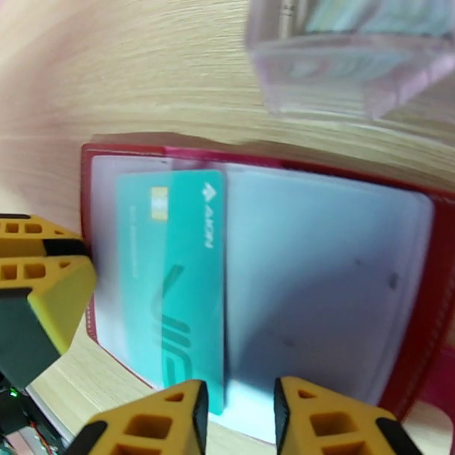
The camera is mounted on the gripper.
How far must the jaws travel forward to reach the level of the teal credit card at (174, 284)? 0.028 m.
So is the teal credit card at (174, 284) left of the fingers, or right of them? Left.
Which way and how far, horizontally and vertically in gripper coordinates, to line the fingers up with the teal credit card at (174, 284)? Left: 0.023 m / up: 0.021 m.
